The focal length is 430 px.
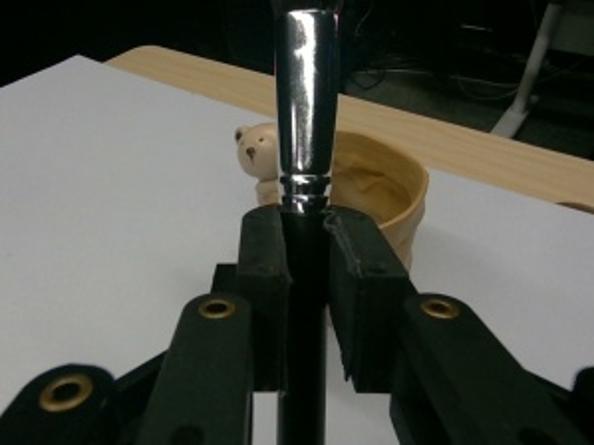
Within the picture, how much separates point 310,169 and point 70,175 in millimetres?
310

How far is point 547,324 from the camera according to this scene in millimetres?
227

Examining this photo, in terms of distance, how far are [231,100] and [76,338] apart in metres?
0.305

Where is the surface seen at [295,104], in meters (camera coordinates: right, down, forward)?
(-0.001, -0.023, 0.082)

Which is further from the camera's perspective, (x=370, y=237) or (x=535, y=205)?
(x=535, y=205)

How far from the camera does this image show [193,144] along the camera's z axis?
360mm

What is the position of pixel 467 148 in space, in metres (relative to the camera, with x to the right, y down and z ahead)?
(0.146, -0.064, 0.382)

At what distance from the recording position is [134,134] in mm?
376

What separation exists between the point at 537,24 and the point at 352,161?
6.062 feet

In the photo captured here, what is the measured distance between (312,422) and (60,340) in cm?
19.1

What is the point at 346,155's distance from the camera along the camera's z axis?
230 millimetres

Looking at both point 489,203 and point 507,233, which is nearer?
point 507,233

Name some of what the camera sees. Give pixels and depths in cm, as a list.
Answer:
- makeup brush (304,98): 8.2 cm

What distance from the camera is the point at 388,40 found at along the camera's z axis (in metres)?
1.992

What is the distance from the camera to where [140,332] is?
228mm

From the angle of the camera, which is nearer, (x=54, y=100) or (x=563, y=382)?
(x=563, y=382)

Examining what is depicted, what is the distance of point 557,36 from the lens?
1.346 meters

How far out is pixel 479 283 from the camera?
0.248m
